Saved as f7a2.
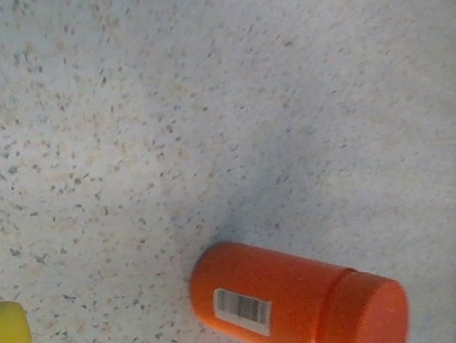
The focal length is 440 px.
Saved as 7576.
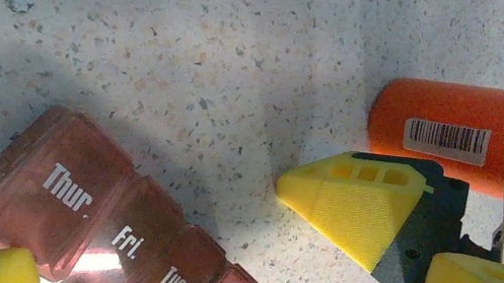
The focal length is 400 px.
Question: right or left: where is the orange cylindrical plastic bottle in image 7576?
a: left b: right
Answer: b

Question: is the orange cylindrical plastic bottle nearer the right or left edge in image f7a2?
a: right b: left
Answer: a

